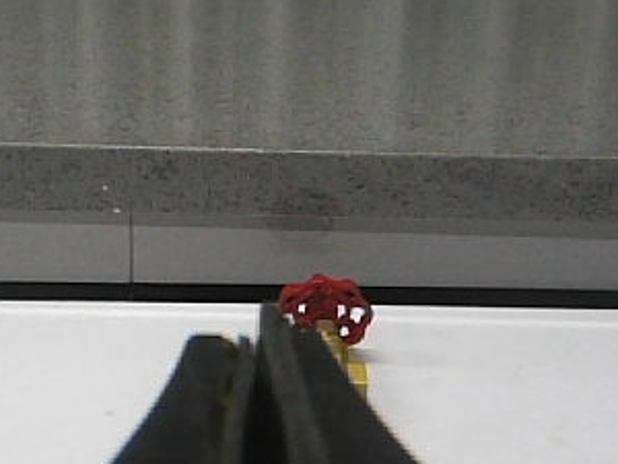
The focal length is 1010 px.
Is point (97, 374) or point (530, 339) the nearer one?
point (97, 374)

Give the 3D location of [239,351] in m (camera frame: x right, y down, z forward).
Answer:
(-0.008, 0.014, 0.121)

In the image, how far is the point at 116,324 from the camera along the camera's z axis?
22.47 inches

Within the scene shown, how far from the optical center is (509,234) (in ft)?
1.96

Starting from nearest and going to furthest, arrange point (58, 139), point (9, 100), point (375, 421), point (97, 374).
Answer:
point (375, 421), point (97, 374), point (58, 139), point (9, 100)

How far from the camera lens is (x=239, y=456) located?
9.7 cm

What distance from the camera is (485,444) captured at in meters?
0.48

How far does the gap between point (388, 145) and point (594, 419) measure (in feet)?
0.59

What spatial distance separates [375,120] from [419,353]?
0.15 m

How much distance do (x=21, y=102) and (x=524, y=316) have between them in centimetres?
33.3

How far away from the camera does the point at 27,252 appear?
59.1cm

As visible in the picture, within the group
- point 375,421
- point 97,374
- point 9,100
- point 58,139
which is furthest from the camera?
point 9,100

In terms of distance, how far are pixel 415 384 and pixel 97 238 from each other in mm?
203

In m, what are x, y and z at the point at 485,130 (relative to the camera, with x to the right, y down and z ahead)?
(0.105, -0.060, 0.607)

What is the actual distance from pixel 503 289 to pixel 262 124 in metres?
0.17

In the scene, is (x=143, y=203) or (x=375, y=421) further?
(x=143, y=203)

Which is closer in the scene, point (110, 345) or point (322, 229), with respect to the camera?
point (110, 345)

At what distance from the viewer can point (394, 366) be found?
542 mm

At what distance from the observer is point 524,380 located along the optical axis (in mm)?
533

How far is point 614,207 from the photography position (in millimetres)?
579

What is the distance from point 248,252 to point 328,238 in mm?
48

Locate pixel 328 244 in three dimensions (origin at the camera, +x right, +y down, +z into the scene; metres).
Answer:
(0.011, 0.007, 0.599)

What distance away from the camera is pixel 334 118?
2.030 ft
